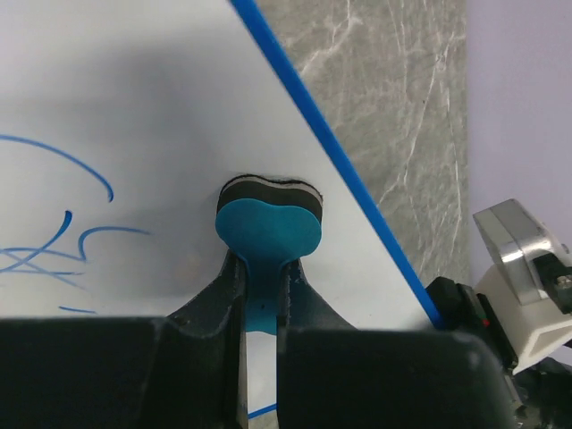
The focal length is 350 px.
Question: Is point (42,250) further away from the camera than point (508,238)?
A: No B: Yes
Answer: A: No

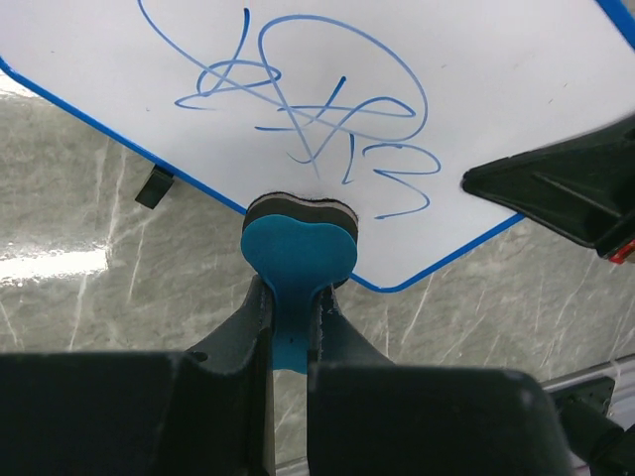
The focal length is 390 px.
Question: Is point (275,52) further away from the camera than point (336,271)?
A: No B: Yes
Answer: B: Yes

